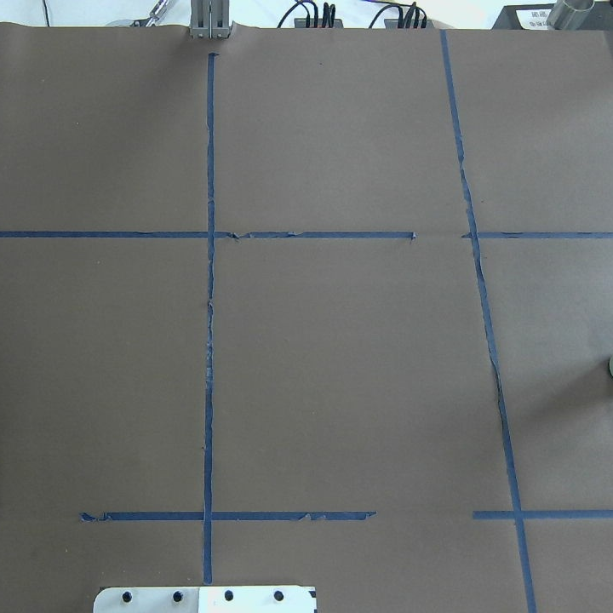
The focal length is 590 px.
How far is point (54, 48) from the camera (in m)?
1.023
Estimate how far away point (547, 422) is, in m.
0.801
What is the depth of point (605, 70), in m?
1.020
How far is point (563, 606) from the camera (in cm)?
72.4
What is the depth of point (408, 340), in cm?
84.4
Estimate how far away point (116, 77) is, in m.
1.002
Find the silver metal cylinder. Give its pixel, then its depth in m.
(564, 14), 1.077 m
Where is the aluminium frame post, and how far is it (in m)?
(209, 19), 0.990 m
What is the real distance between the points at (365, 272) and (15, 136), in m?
0.598
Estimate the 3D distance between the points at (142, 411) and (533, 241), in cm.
63.7
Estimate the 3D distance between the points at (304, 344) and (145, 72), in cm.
54.2
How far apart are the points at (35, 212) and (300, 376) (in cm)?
47.3
